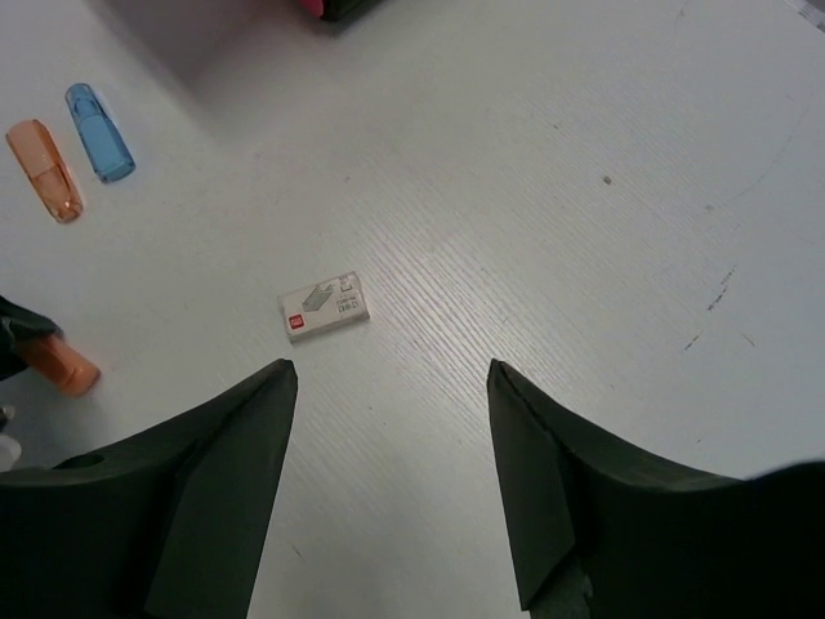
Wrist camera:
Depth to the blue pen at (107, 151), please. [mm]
362 mm.
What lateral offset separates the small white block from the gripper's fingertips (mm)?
51 mm to the left.
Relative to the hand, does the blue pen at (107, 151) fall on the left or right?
Left.
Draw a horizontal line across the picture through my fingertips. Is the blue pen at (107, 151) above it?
Yes.
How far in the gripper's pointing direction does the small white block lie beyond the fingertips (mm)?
132 mm.
